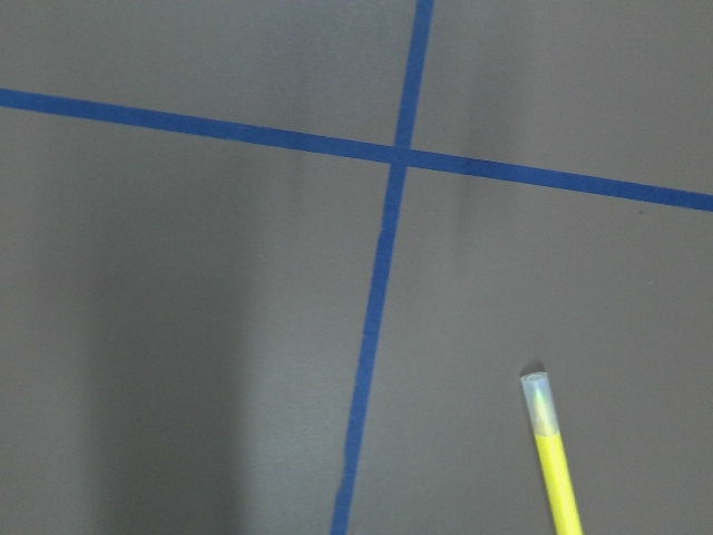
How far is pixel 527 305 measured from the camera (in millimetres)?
318

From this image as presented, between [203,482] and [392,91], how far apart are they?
0.260 meters

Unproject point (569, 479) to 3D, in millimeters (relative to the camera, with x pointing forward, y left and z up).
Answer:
(328, -136, -137)

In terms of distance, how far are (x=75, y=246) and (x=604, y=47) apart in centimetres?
33.4

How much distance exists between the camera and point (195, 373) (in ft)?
1.005

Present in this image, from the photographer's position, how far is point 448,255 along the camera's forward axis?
31.2cm

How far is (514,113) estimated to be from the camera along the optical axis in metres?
0.307

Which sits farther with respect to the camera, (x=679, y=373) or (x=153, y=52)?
(x=679, y=373)

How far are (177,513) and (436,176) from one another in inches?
10.12

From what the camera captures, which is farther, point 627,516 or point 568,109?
point 627,516

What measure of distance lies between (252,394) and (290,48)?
0.204 m

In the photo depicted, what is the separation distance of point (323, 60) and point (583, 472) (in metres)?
0.302

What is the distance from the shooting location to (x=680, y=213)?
1.051ft

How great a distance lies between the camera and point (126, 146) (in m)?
0.293

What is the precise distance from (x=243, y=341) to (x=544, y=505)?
0.718ft

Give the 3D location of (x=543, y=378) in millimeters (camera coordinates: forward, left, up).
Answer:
(316, -114, -69)

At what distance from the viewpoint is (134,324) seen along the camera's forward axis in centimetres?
30.1

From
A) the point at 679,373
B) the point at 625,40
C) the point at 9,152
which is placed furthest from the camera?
the point at 679,373

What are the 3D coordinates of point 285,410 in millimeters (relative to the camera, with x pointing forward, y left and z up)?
(312, 43, -88)

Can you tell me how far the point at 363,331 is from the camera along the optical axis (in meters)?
0.312

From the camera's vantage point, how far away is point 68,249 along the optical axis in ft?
0.967

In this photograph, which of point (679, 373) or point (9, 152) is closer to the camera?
point (9, 152)

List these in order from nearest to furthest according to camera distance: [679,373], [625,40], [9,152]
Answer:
[9,152] → [625,40] → [679,373]
